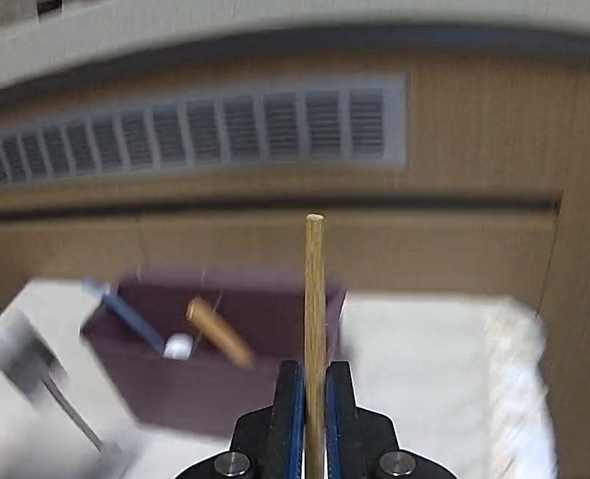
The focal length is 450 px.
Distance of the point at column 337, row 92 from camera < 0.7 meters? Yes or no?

yes

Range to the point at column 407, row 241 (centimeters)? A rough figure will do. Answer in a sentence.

Looking through the camera, the point at column 407, row 241 is about 43 centimeters away.

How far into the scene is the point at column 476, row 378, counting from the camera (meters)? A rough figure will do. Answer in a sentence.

The camera is separated from the point at column 476, row 378 by 0.35 meters.

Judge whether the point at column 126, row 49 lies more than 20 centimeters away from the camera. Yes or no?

yes

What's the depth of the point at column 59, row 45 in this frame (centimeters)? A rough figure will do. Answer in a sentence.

The camera is separated from the point at column 59, row 45 by 36 centimeters.

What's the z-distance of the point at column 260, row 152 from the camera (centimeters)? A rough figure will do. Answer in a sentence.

The point at column 260, row 152 is at a depth of 41 centimeters.

